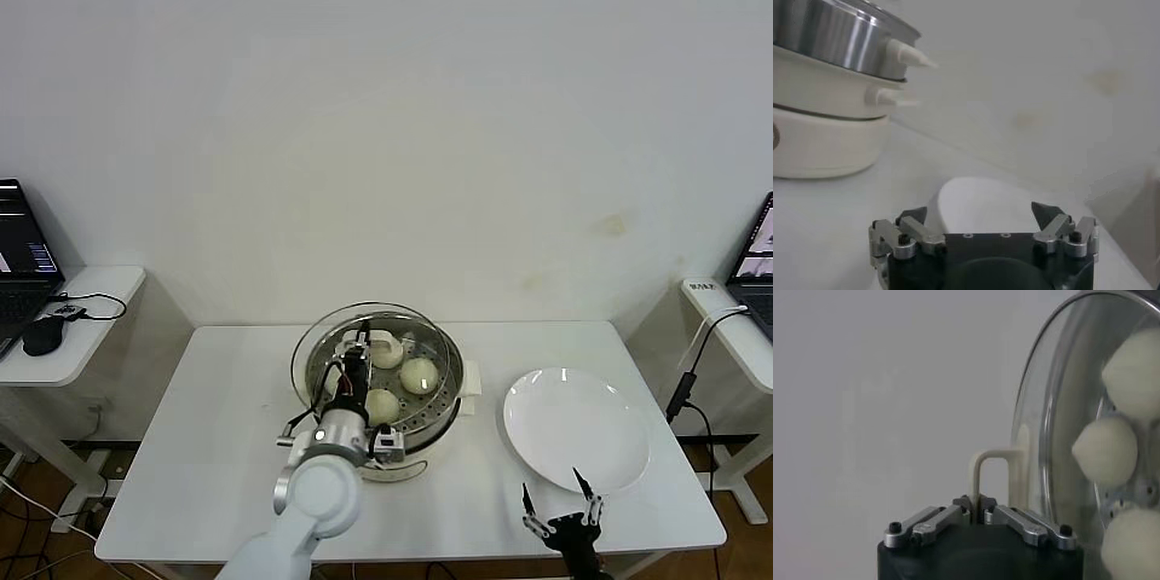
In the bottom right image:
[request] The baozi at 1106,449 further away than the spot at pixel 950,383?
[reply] no
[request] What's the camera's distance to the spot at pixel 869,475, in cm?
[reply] 53.2 centimeters
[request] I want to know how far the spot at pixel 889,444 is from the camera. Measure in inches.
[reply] 21.0 inches
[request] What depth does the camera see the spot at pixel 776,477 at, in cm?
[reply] 52.1 centimeters
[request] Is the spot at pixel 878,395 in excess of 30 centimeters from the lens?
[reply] yes
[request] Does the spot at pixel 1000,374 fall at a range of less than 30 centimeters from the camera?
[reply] no
